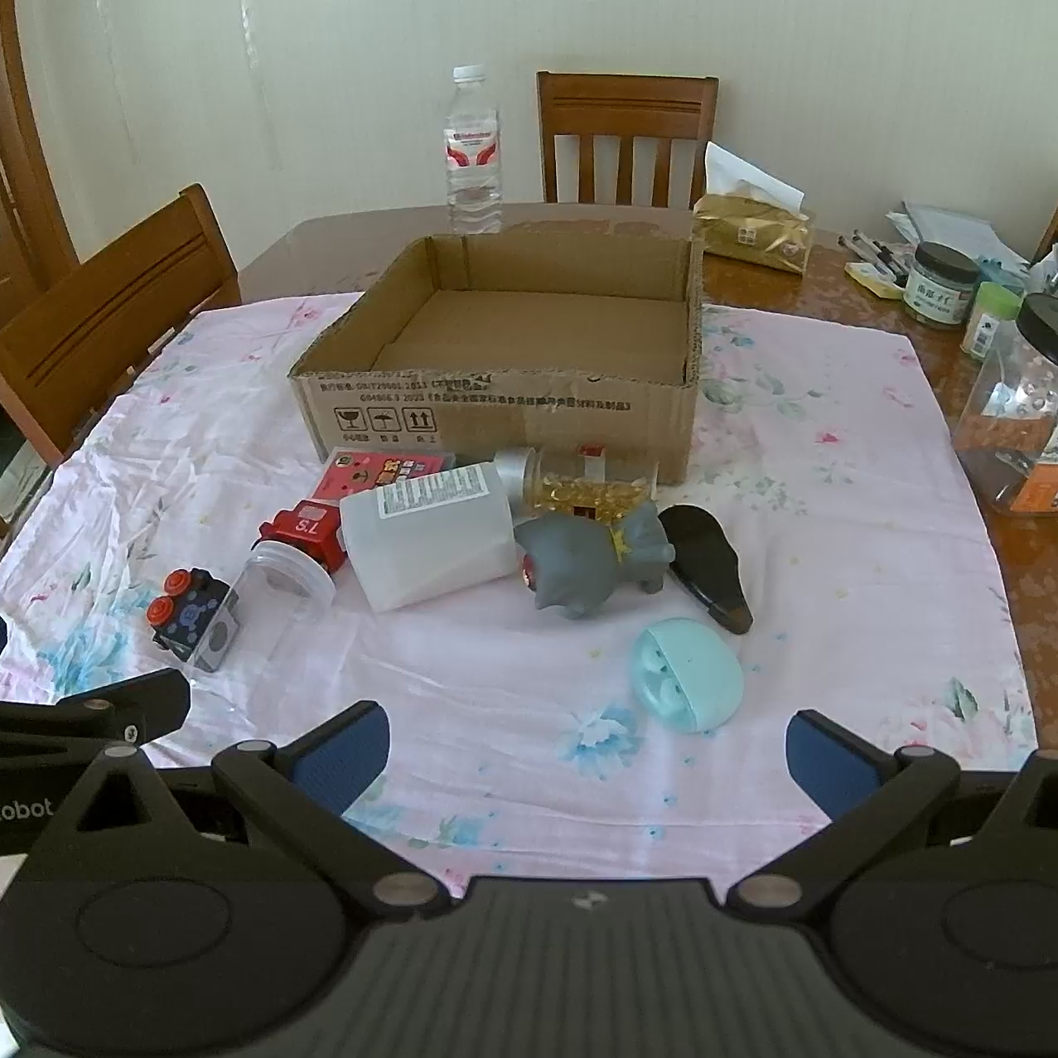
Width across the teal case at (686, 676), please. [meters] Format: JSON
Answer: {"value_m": 0.059}
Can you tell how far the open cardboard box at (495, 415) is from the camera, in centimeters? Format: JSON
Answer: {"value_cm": 35.1}
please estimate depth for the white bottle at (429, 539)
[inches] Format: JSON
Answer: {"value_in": 11.5}
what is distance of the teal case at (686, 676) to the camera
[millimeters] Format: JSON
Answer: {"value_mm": 278}
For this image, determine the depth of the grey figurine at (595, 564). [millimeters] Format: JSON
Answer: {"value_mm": 301}
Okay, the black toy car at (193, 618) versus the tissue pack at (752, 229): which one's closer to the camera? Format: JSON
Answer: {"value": "black toy car"}
